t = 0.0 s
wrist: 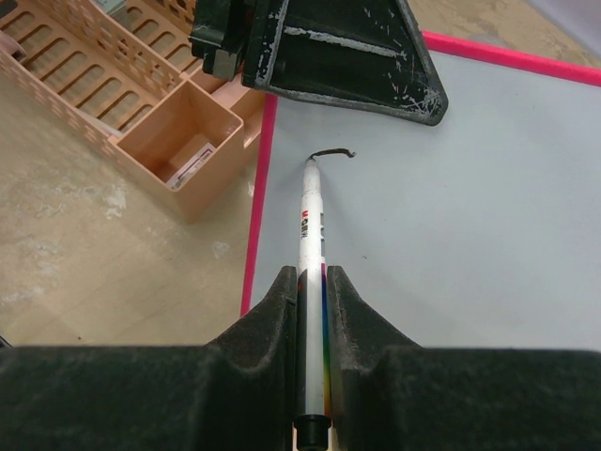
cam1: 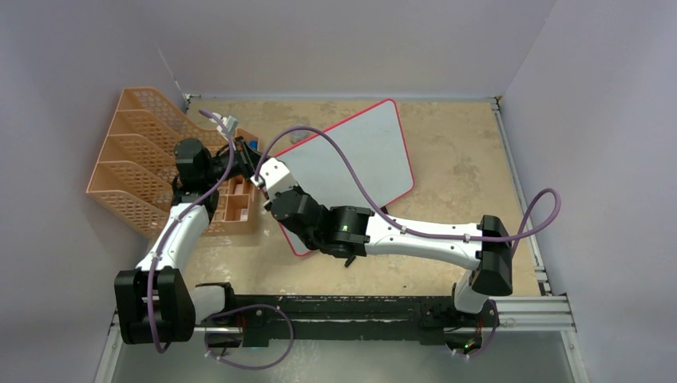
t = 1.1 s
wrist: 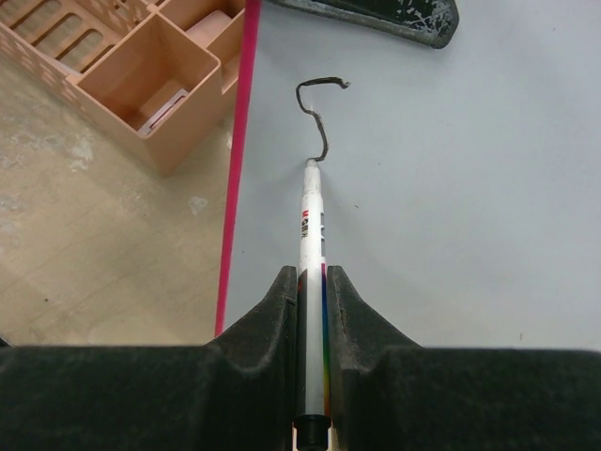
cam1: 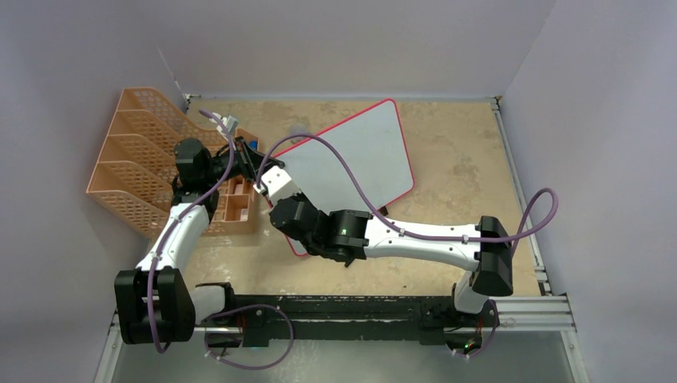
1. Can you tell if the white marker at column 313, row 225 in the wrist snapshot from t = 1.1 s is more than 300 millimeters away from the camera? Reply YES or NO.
NO.
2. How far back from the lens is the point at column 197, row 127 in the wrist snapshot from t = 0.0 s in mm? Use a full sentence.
From the look of it, the point at column 197, row 127 in the wrist snapshot from t = 0.0 s is 416 millimeters from the camera.
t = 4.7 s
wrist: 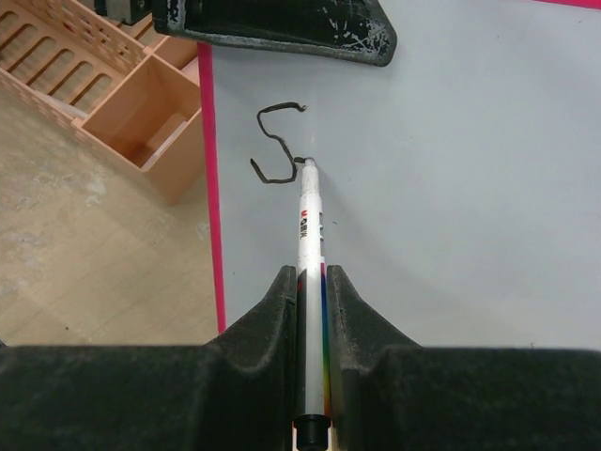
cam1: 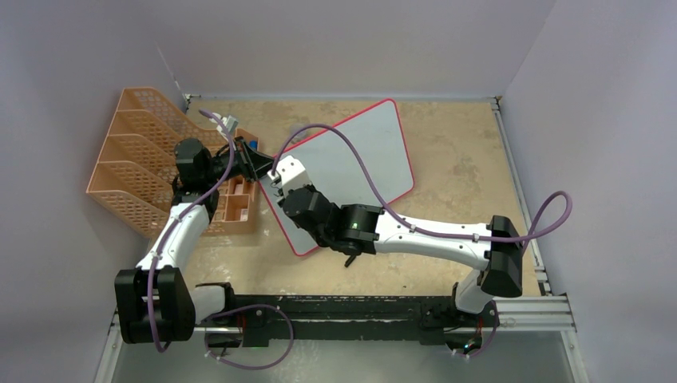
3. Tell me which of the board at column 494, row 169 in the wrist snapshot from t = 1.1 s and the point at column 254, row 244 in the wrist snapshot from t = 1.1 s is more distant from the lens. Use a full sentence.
Of the board at column 494, row 169 in the wrist snapshot from t = 1.1 s and the point at column 254, row 244 in the wrist snapshot from t = 1.1 s, the one sitting further away is the point at column 254, row 244 in the wrist snapshot from t = 1.1 s.
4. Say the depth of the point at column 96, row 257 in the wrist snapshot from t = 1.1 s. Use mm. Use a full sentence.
The camera sees the point at column 96, row 257 in the wrist snapshot from t = 1.1 s at a depth of 350 millimeters.
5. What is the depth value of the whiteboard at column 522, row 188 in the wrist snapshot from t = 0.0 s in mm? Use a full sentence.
The whiteboard at column 522, row 188 in the wrist snapshot from t = 0.0 s is at a depth of 210 millimeters.
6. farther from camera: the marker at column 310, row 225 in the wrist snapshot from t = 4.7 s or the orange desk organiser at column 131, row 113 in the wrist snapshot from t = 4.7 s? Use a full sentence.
Between the marker at column 310, row 225 in the wrist snapshot from t = 4.7 s and the orange desk organiser at column 131, row 113 in the wrist snapshot from t = 4.7 s, the object deeper in the scene is the orange desk organiser.
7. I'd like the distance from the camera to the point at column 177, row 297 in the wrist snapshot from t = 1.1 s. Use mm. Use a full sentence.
From where the picture was taken, the point at column 177, row 297 in the wrist snapshot from t = 1.1 s is about 354 millimeters away.
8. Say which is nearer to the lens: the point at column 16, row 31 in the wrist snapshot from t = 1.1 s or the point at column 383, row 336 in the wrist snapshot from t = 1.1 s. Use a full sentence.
When the point at column 16, row 31 in the wrist snapshot from t = 1.1 s and the point at column 383, row 336 in the wrist snapshot from t = 1.1 s are compared by distance to the camera, the closer is the point at column 383, row 336 in the wrist snapshot from t = 1.1 s.
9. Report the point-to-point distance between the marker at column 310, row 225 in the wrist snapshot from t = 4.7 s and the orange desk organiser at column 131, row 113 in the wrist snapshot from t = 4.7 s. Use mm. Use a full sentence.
The marker at column 310, row 225 in the wrist snapshot from t = 4.7 s and the orange desk organiser at column 131, row 113 in the wrist snapshot from t = 4.7 s are 267 millimeters apart.
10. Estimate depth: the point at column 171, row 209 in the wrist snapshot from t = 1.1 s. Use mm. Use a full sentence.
Along the camera's viewing axis, the point at column 171, row 209 in the wrist snapshot from t = 1.1 s is 369 millimeters out.
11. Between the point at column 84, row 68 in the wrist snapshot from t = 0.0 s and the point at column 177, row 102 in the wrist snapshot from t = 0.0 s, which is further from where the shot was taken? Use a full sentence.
Between the point at column 177, row 102 in the wrist snapshot from t = 0.0 s and the point at column 84, row 68 in the wrist snapshot from t = 0.0 s, the greater distance from the camera belongs to the point at column 84, row 68 in the wrist snapshot from t = 0.0 s.
